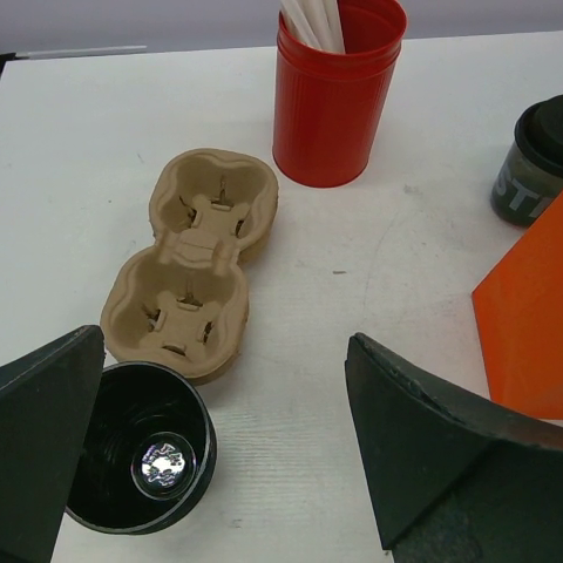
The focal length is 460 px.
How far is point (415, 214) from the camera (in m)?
0.462
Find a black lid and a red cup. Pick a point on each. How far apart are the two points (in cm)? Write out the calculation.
Black lid: pixel (562, 131), depth ≈ 36.6 cm
Red cup: pixel (330, 94), depth ≈ 38.7 cm
Offset in the image plane ≈ 18.7 cm
Depth offset = 38.7 − 36.6 = 2.1 cm
Total distance = √(offset in the image plane² + depth offset²) = √(18.7² + 2.1²) = 18.8 cm
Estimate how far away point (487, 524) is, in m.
0.064
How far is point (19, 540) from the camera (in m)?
0.095
